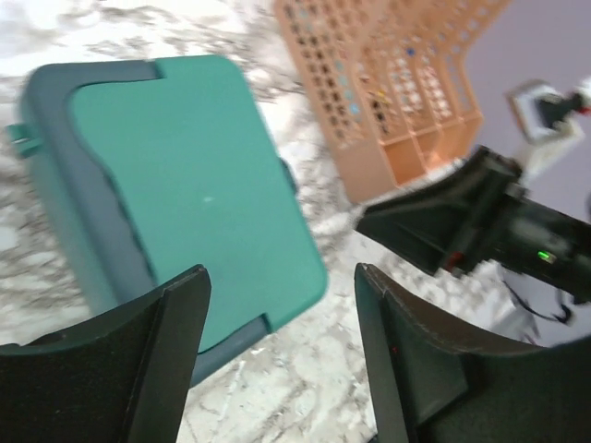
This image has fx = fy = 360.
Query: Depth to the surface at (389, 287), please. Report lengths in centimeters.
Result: 11.2 centimeters
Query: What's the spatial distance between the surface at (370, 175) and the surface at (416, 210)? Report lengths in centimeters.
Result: 22.1 centimeters
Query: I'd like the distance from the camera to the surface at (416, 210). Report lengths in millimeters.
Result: 289 millimeters
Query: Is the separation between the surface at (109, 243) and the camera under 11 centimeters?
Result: Nope
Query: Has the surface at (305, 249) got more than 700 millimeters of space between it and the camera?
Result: Nope
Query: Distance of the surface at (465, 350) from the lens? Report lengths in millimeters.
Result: 60 millimeters
